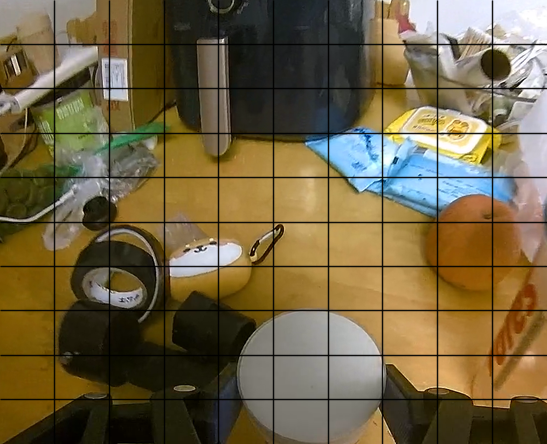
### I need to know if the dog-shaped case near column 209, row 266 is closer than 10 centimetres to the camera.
no

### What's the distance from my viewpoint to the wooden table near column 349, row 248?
35.8 centimetres

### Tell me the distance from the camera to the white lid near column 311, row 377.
11.7 centimetres

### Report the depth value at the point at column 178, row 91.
52.0 centimetres

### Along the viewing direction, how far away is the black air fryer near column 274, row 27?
40.0 centimetres

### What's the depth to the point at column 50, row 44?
43.8 centimetres

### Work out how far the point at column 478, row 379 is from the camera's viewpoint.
23.2 centimetres

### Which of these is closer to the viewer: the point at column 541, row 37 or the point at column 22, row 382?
the point at column 22, row 382

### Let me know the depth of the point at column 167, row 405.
8.5 centimetres

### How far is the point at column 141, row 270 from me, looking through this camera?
28.6 centimetres

